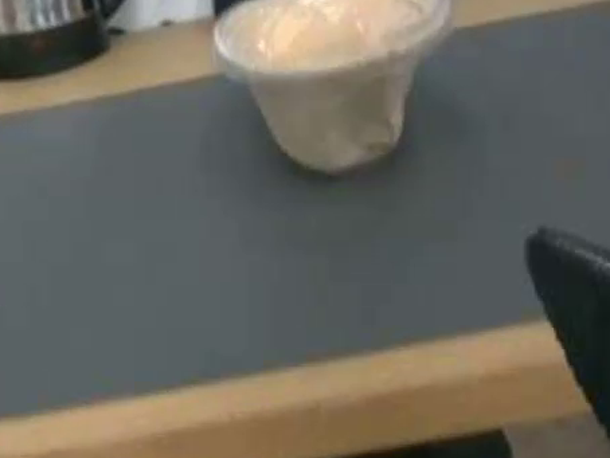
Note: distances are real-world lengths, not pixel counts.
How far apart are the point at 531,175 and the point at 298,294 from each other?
15.6 centimetres

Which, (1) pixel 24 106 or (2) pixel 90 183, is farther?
(1) pixel 24 106

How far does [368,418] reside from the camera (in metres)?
0.258

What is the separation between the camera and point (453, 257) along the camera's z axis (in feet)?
1.072

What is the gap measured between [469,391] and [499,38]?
1.327ft

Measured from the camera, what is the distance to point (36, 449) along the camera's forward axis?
24.0 centimetres

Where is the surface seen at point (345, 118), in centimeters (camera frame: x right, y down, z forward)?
(2.2, -4.7, 38.2)

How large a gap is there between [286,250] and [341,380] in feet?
0.307

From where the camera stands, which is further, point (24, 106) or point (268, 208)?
point (24, 106)

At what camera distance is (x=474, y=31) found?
63.5cm

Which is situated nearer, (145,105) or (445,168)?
(445,168)

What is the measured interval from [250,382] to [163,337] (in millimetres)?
52

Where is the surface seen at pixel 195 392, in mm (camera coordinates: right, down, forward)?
(-45, 50, 262)

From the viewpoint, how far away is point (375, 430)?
0.853ft

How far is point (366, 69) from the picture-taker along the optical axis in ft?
1.146

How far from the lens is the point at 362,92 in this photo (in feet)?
1.219

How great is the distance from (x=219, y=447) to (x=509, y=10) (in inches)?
21.41

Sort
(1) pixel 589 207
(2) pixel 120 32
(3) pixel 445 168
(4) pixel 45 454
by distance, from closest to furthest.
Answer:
(4) pixel 45 454, (1) pixel 589 207, (3) pixel 445 168, (2) pixel 120 32

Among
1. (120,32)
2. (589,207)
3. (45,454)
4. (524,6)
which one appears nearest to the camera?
(45,454)

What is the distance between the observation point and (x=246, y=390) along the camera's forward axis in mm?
261

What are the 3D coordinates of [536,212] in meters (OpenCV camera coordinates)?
(0.115, -0.006, 0.354)

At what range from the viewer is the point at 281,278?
324mm

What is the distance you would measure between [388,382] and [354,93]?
15.1 cm
